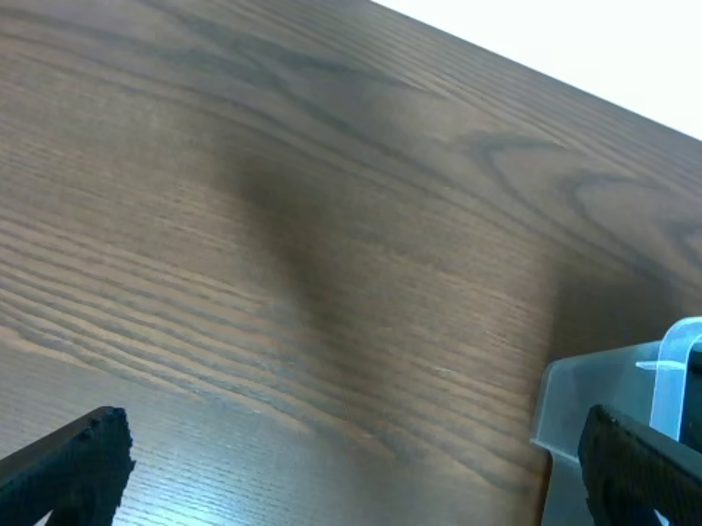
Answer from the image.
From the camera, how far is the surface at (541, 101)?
42.8 cm
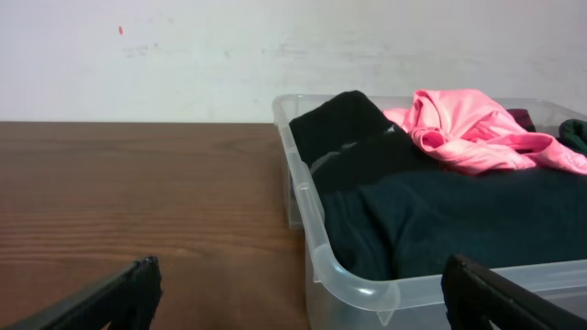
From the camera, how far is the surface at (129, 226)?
34.3 cm
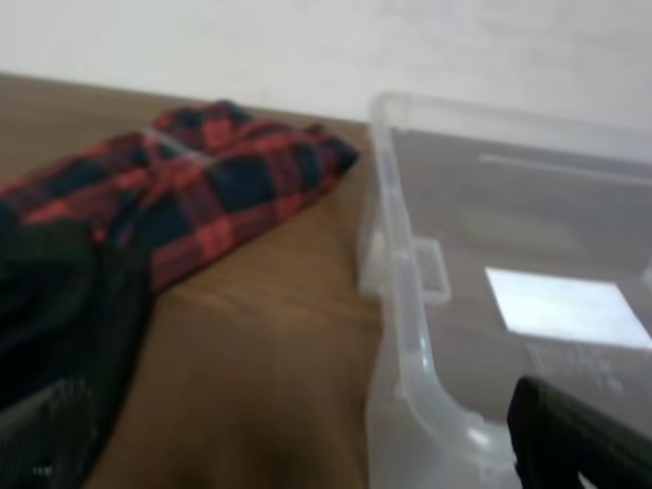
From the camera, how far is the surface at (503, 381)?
31.1 cm
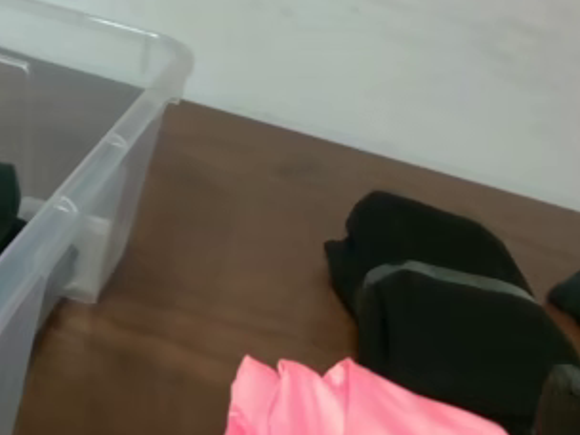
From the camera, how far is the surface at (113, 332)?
33.6 cm
